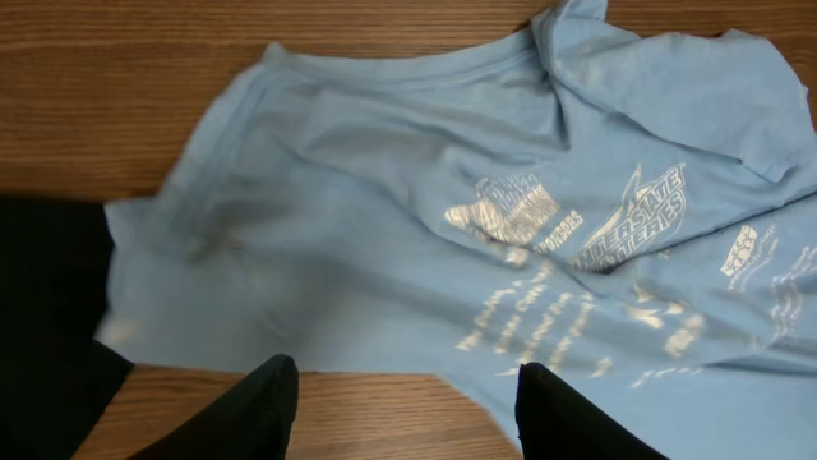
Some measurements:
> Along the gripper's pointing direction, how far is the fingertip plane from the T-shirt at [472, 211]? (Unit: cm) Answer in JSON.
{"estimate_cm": 20.4}
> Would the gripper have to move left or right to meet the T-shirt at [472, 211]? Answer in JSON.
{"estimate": "right"}
